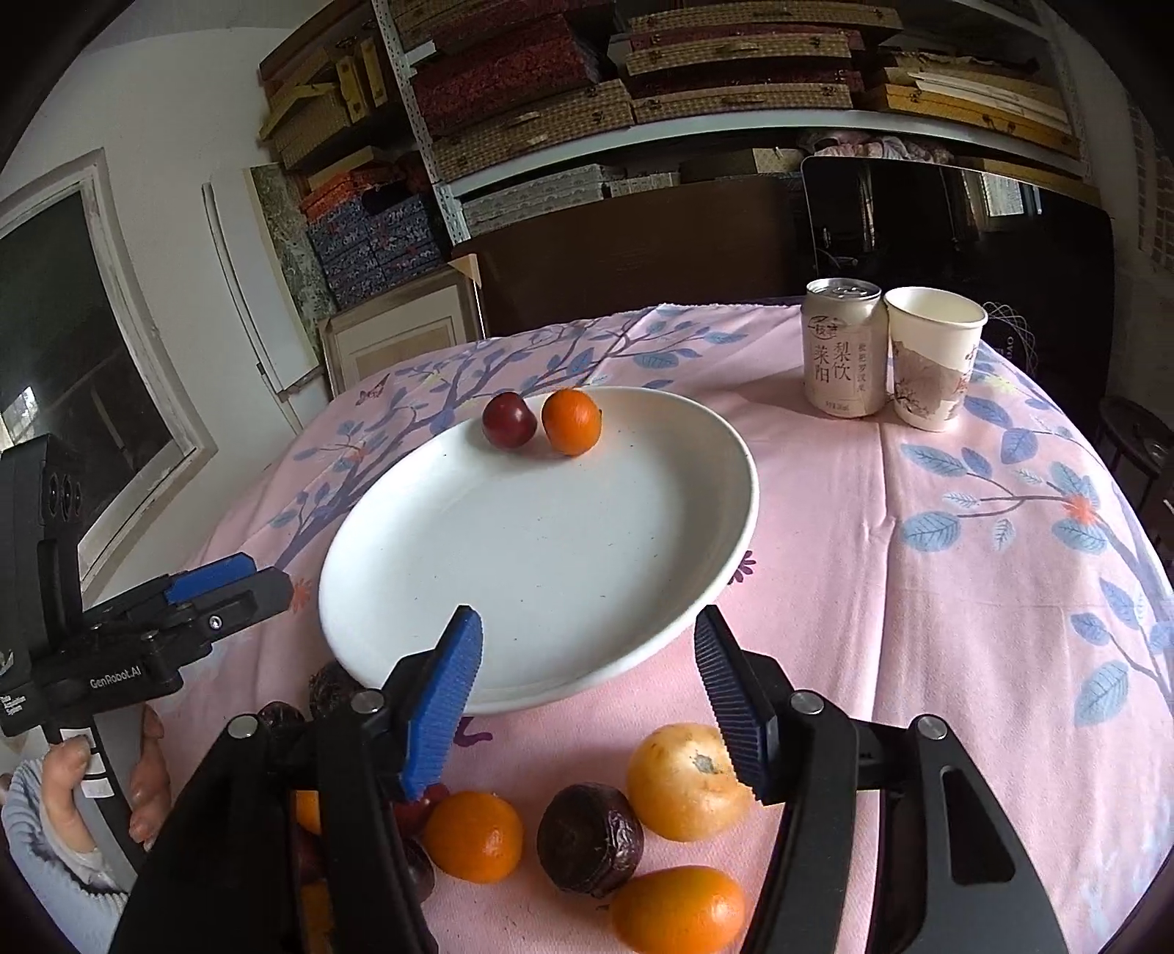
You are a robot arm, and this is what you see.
[request] If two balls were rolled at equal speed straight from the camera, one to the red plum and one to the yellow-orange fruit at pixel 686,781, which object would be hit first, the yellow-orange fruit at pixel 686,781 or the red plum?
[reply] the yellow-orange fruit
[request] Does the left half of the photo contain less or more of the paper cup than the right half?
[reply] less
[request] Would light from a torch held at the yellow-orange fruit at pixel 686,781 have to travel right or left across the picture to reach the red plum?
[reply] left
[request] Someone ordered these by distance from the lens, farthest first: the yellow-orange fruit at pixel 686,781, then the paper cup. Is that wrong or correct?
[reply] wrong
[request] Which way should a virtual pan shift the view, right or left, so that the paper cup drifts toward the centre?
[reply] right
[request] Using pixel coordinates with the origin at the top-left corner, does the yellow-orange fruit at pixel 686,781 have a larger x value than the red plum?
[reply] yes
